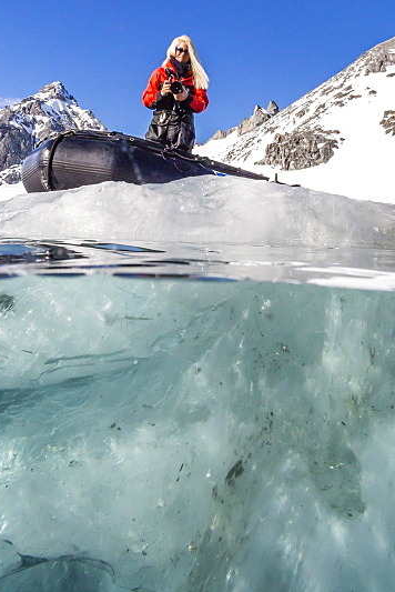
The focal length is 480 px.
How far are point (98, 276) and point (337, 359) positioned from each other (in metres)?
1.29

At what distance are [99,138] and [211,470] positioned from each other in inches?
212

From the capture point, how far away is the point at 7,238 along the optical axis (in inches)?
188

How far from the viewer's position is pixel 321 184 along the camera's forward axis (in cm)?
1862

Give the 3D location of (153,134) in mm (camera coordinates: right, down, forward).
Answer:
(-715, -2642, 7478)

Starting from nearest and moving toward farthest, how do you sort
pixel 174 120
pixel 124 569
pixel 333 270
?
pixel 124 569 < pixel 333 270 < pixel 174 120

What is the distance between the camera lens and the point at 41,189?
266 inches

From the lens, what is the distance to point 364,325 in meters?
2.40

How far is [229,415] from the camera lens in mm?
2239

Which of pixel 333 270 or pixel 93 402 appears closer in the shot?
pixel 93 402

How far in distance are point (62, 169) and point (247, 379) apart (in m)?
5.23

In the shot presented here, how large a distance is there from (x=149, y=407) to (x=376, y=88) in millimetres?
43826

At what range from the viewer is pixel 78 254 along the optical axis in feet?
11.0

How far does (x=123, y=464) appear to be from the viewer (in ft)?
6.99

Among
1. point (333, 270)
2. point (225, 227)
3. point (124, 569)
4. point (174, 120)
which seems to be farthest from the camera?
point (174, 120)

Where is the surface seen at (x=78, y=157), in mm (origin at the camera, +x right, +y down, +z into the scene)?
(-1687, -1978, 6487)

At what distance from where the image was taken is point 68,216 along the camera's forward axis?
5.21 metres

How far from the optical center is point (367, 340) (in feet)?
7.83

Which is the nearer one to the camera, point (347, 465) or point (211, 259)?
point (347, 465)

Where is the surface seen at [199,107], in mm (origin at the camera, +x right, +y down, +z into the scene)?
(26, -3009, 7248)

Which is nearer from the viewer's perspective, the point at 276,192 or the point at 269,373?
the point at 269,373

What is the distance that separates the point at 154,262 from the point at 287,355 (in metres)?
1.14

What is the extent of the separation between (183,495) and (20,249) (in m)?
2.29
